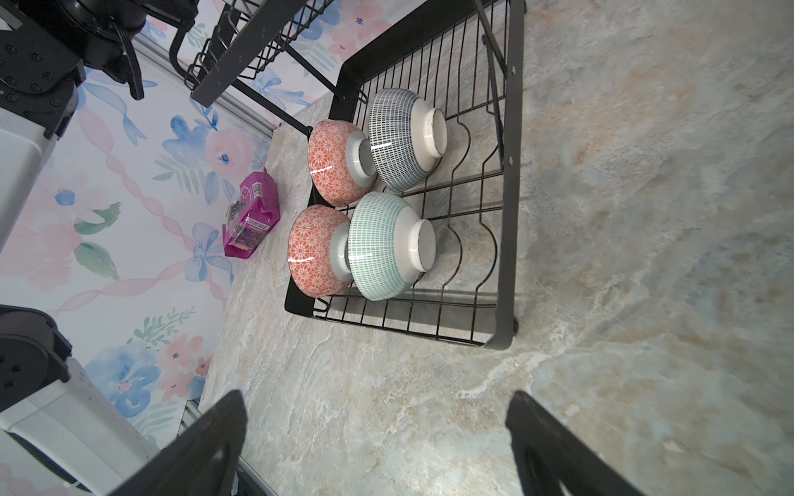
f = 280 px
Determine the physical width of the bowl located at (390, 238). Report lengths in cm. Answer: 9.2
